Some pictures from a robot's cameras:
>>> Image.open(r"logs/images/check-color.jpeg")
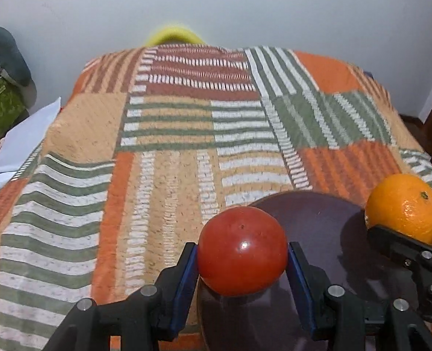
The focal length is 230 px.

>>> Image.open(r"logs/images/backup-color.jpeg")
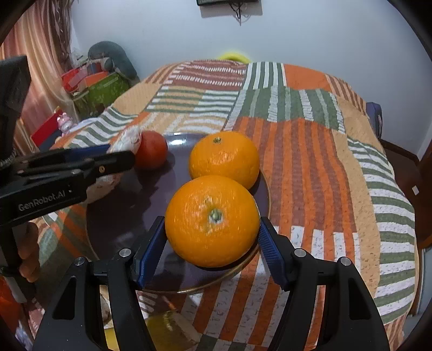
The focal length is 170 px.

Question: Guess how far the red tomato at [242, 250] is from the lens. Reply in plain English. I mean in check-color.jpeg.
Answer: Roughly 98 mm from the viewpoint.

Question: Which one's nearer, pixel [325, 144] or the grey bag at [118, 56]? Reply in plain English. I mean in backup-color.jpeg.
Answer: Going with pixel [325, 144].

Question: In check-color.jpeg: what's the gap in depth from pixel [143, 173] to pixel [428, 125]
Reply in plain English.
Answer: It's 1068 mm deeper.

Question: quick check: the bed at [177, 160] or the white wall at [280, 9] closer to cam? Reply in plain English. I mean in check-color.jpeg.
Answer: The bed is in front.

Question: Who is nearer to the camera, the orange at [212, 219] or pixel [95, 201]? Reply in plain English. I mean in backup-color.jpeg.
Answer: Looks like the orange at [212, 219].

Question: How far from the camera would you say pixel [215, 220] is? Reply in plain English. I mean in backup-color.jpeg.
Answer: I'd estimate 90 mm.

